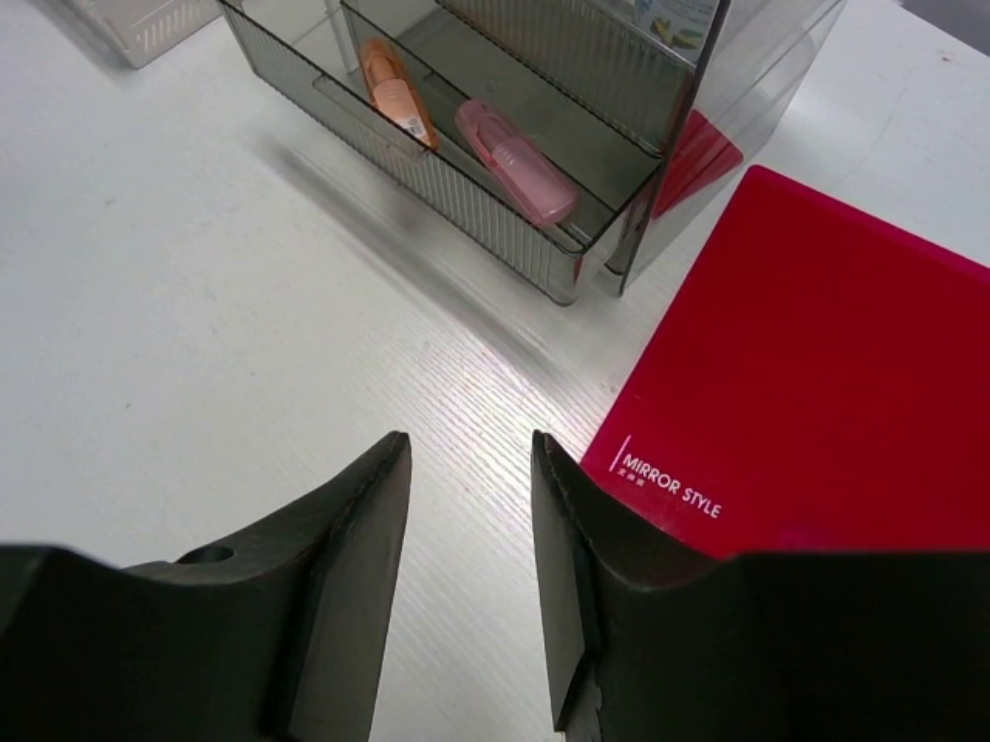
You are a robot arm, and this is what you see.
**Question:** Copying the photo's arrangement of the orange marker at (396, 99) and the red notebook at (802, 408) onto a shelf, which side would the orange marker at (396, 99) occupy, right or left?
**Answer:** Left.

**Question:** Hit the red notebook sideways toward the farthest side edge of the frame. Which way is that, left or right?
**Answer:** Left.

